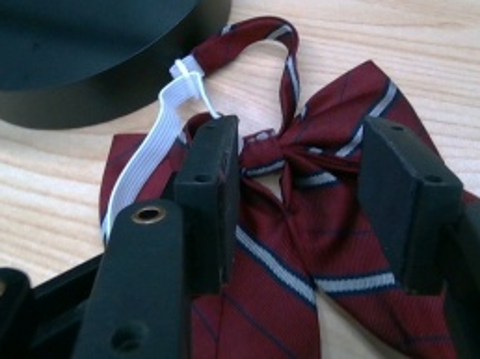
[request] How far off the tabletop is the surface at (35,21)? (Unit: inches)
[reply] 0.0 inches
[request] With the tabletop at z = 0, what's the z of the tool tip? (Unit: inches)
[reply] 1.9 inches
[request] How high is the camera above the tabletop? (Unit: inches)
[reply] 5.8 inches
